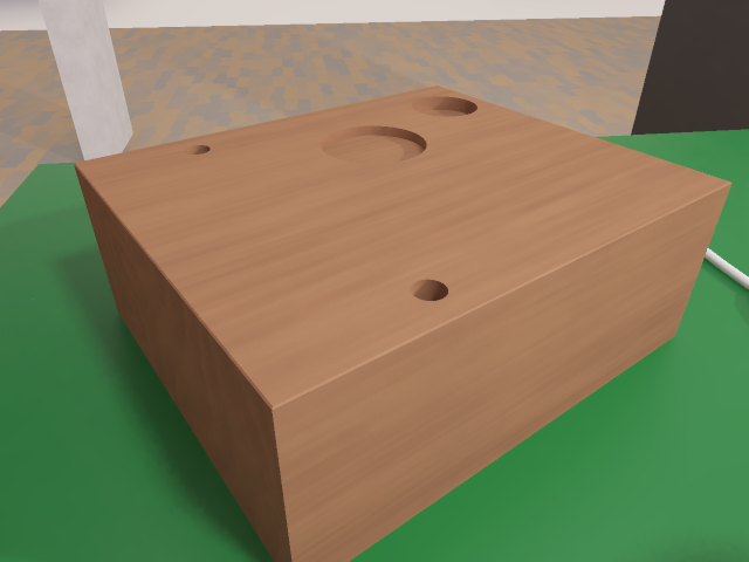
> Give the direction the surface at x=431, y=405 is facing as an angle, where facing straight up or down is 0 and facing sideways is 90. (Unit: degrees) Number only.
90
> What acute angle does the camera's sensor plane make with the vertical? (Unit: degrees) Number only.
34
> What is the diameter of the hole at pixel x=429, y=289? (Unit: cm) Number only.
1
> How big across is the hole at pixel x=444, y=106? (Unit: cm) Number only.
4
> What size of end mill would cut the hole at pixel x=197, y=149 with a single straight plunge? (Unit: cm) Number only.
1
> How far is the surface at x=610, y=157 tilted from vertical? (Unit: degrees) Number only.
90
